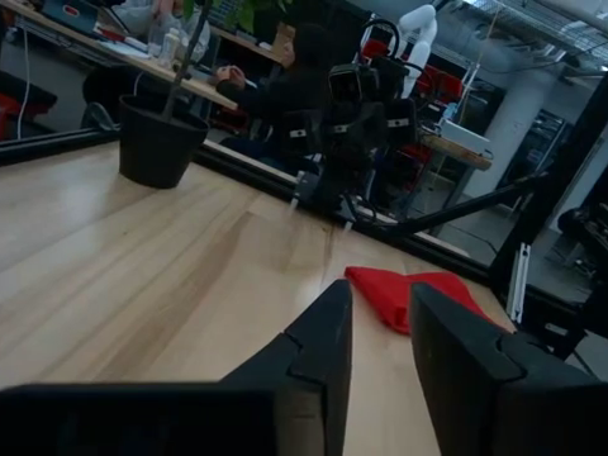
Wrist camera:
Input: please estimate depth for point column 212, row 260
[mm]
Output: 481 mm
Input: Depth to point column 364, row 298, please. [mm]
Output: 531 mm
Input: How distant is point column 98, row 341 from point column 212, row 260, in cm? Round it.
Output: 18 cm
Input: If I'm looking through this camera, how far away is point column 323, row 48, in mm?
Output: 2034 mm
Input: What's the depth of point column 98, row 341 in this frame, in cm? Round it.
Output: 32 cm
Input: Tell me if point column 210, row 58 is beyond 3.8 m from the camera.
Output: no
